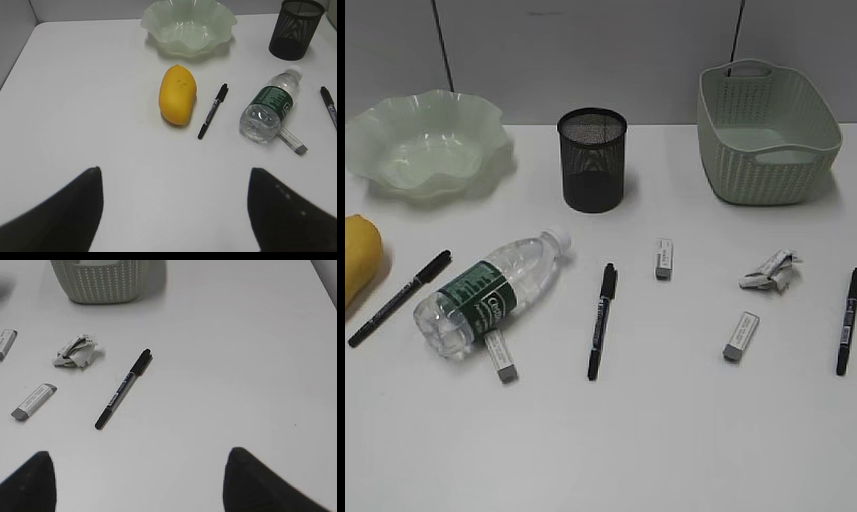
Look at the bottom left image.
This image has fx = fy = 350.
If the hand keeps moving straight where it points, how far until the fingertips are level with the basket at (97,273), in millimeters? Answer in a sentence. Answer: Along the gripper's pointing direction, the basket at (97,273) lies ahead of the fingertips by 429 mm.
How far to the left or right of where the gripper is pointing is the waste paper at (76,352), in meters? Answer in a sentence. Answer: I need to move sideways to line up with the waste paper at (76,352), and the move is 0.078 m left.
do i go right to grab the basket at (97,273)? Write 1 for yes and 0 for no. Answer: 0
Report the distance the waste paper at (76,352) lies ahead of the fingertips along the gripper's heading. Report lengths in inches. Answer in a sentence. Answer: Projected onto the approach axis, the distance from the fingertips to the waste paper at (76,352) comes to 13.4 in.
